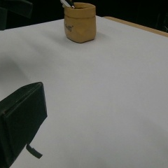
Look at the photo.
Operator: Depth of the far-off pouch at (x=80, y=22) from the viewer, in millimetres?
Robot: Approximately 347 millimetres
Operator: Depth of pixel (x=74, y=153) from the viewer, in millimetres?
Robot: Approximately 153 millimetres
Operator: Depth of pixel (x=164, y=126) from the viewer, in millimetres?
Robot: Approximately 166 millimetres
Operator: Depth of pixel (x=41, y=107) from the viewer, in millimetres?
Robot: Approximately 86 millimetres
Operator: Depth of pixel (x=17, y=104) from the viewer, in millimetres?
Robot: Approximately 69 millimetres
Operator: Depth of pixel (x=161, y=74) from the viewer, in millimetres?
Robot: Approximately 252 millimetres
